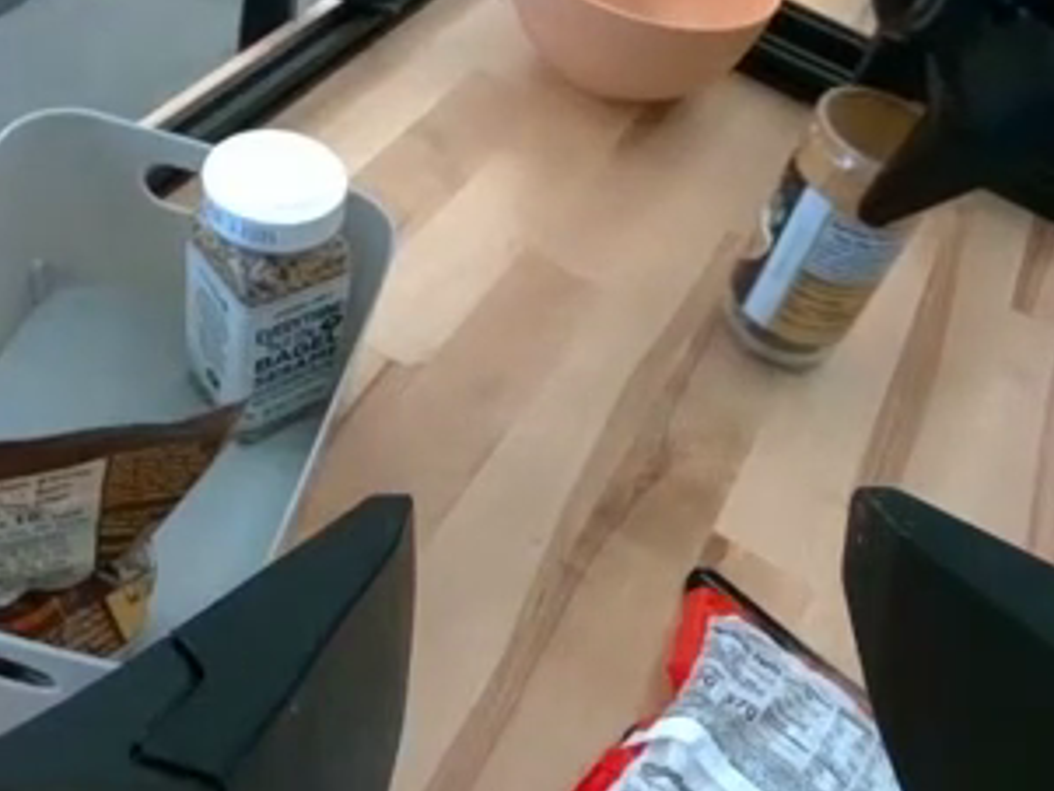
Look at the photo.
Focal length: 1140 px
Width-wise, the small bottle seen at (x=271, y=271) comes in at 53 millimeters.
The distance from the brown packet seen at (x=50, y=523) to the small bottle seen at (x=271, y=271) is 107 millimeters.
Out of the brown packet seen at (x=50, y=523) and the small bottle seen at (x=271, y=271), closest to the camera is the brown packet.
